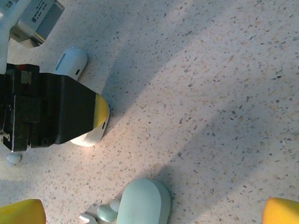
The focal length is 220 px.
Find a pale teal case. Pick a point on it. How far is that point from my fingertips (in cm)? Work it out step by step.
Where the fingertips would meet: at (153, 210), depth ≈ 9.3 cm
Pale teal case: at (140, 215), depth ≈ 17.4 cm
Forward = object depth − fingertip depth = 17.4 − 9.3 = 8.1 cm
Right of the fingertips ≈ -0.8 cm
Down from the fingertips ≈ 3.4 cm
Distance = √(forward² + right² + down²) = √(8.1² + (-0.8)² + 3.4²) = 8.8 cm
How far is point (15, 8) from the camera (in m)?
0.17
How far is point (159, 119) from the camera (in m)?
0.22
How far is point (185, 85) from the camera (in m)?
0.21
